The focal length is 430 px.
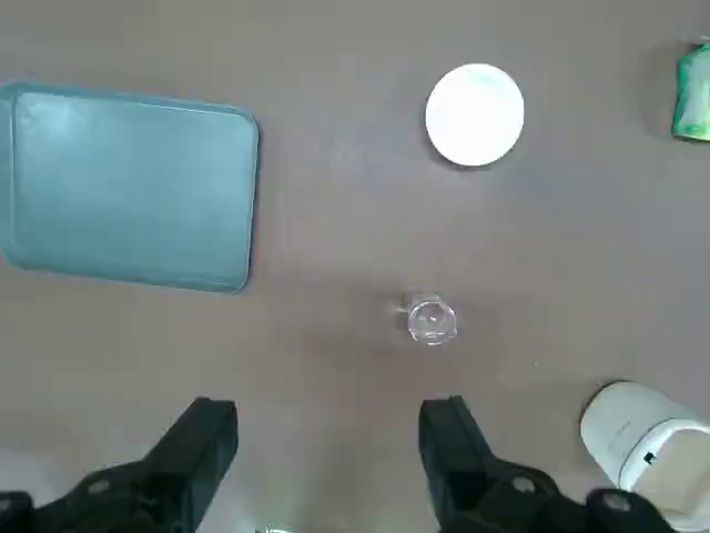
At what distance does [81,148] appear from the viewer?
1.892ft

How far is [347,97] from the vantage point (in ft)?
1.842

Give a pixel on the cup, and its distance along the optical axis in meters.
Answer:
(432,320), 0.611 meters

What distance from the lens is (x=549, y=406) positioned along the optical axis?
24.82 inches

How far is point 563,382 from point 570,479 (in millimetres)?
160

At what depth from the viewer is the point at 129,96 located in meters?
0.566

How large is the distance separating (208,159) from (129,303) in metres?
0.240

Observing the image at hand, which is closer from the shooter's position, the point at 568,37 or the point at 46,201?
the point at 568,37

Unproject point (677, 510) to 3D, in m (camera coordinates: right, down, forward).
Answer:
(0.391, 0.293, 0.523)

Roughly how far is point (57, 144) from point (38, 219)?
0.353ft

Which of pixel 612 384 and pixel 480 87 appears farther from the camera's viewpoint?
pixel 612 384

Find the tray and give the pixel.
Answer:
[134,183]

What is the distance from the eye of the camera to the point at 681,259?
23.18 inches

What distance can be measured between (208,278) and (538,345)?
0.481 m

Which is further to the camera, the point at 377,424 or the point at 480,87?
the point at 377,424

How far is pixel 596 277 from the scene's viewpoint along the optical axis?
0.596 meters

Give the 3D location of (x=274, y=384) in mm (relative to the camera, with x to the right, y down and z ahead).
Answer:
(-124, 168, 634)

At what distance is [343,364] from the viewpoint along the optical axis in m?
0.626

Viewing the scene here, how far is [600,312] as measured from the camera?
604 millimetres
